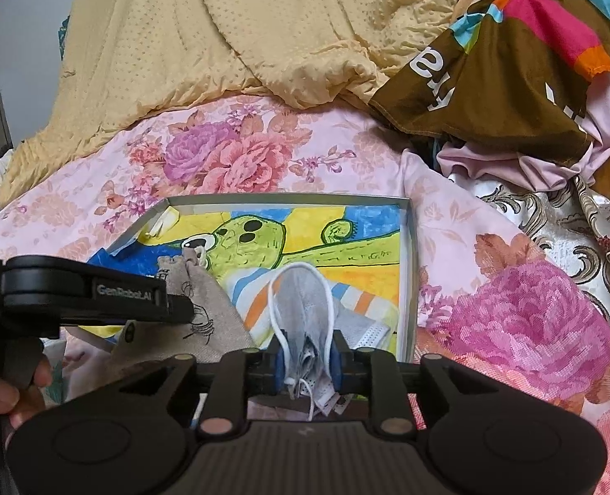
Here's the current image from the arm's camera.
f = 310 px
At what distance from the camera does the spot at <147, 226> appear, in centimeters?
40.2 cm.

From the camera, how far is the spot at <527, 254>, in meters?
0.213 m.

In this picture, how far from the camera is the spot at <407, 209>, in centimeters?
34.1 cm.

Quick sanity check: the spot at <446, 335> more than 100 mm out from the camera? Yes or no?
Yes.

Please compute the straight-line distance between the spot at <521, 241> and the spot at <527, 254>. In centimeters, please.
1.7 cm.

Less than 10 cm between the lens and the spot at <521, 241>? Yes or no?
No.

